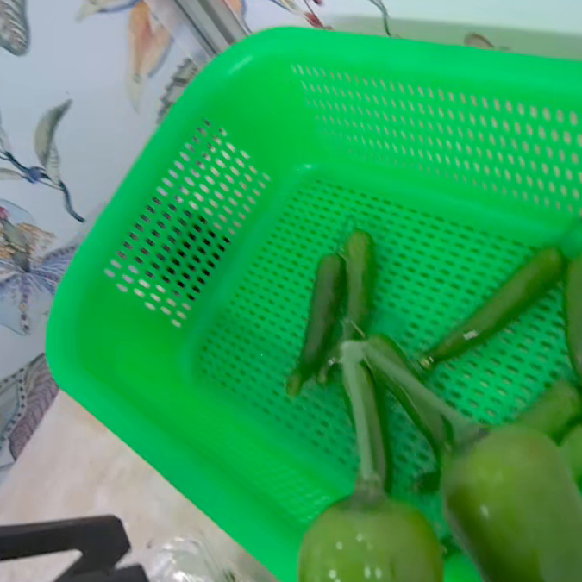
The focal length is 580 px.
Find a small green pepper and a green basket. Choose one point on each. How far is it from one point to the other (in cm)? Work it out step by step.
Small green pepper: at (537, 274), depth ≈ 33.6 cm
Green basket: at (479, 155), depth ≈ 35.6 cm
Difference across the image ≈ 7.7 cm
Depth difference = 35.6 − 33.6 = 2.0 cm
Distance = √(difference across the image² + depth difference²) = √(7.7² + 2.0²) = 8.0 cm
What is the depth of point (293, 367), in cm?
40.3
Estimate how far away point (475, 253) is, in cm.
38.2
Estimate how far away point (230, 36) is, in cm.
54.3
